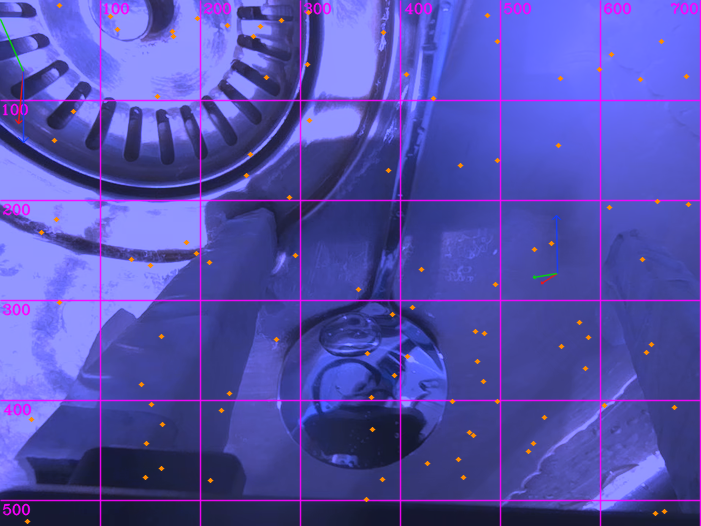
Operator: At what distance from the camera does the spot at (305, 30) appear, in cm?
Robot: 11.5 cm from the camera.
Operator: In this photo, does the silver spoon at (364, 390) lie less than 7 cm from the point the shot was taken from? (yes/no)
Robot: No
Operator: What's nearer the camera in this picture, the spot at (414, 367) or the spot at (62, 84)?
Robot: The spot at (62, 84) is the nearer one.
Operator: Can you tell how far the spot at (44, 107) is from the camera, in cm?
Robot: 12.3 cm from the camera.
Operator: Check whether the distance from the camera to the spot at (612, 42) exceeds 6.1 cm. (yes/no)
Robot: Yes
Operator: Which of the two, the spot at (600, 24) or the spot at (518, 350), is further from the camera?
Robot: I think the spot at (518, 350).
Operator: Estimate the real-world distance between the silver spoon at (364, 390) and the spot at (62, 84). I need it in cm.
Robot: It's about 11.7 cm.
